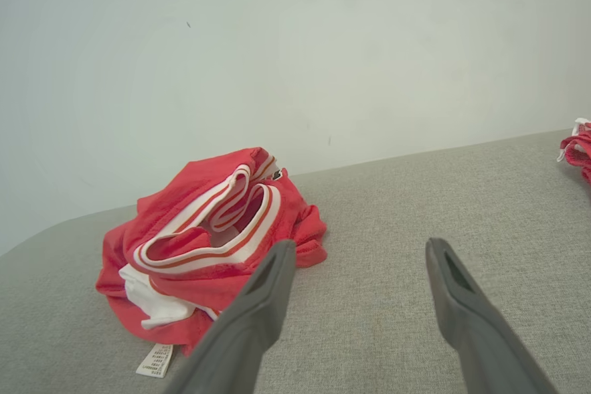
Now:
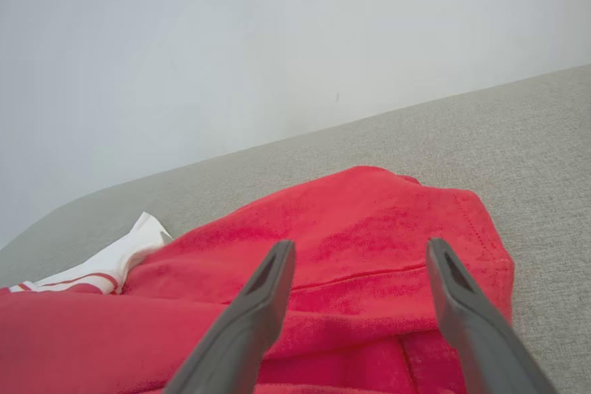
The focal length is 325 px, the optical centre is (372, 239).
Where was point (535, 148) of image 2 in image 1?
[493, 207]
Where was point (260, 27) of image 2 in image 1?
[263, 77]
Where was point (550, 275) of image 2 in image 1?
hidden
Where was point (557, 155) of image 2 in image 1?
[510, 216]
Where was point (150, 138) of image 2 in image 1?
[148, 166]
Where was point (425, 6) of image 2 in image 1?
[412, 70]
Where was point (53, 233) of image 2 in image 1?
[46, 253]
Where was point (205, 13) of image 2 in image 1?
[213, 60]
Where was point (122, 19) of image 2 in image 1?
[135, 58]
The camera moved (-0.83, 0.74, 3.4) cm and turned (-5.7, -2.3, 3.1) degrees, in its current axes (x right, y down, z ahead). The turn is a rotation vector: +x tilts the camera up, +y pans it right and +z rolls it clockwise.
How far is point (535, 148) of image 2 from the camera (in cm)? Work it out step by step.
Match in image 1: (493, 207)
Lens distortion: small
Without the rotation = (493, 207) rotated by (5.7, 2.3, -3.1) degrees = (507, 166)
Shift in x = 507 - 535 = -28 px
Pixels from centre = 507 - 372 = 135 px
Depth = (focal length × move right - pixels from centre × move ahead) / shift = (325 × (-0.83) - 135 × 3.4) / (-28) = (-269.75 - 459) / (-28) = -728.75 / (-28) = 26.0 cm
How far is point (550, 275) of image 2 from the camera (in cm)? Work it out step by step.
Match in image 1: hidden, so can't triangulate
Depth by eye ≈ 17.1 cm
